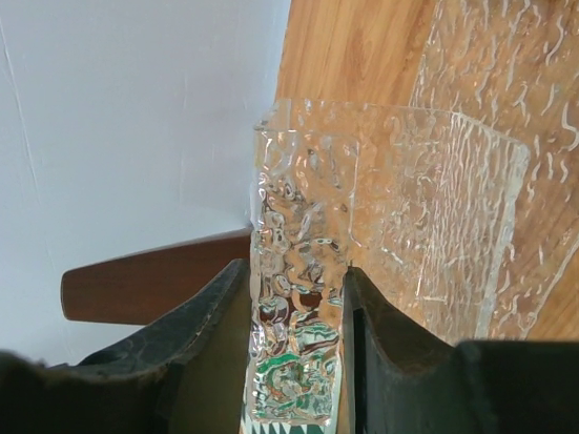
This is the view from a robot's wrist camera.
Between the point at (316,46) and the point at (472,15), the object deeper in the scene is the point at (316,46).
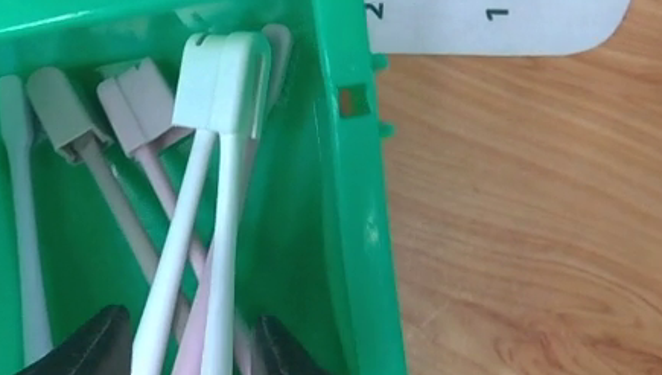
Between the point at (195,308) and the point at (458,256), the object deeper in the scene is the point at (458,256).
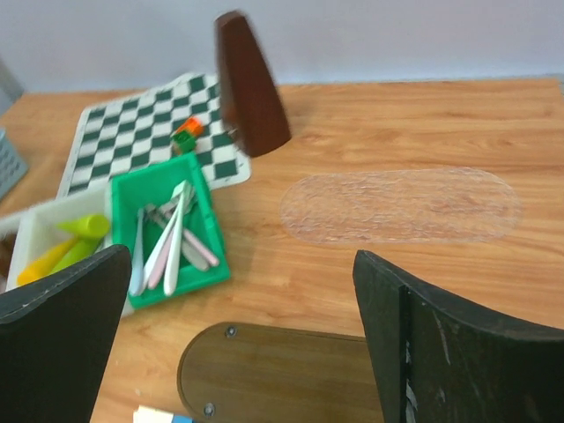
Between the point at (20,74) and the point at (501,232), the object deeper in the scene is the point at (20,74).
